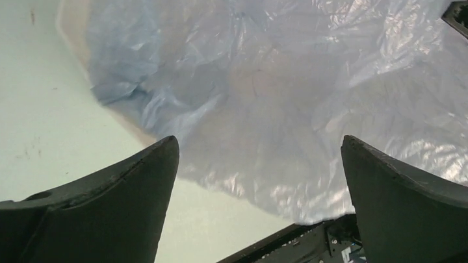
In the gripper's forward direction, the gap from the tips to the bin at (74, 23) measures 27 cm.
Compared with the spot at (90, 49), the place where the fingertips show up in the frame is lower.
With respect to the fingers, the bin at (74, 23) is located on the left.
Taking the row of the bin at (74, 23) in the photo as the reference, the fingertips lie below it.
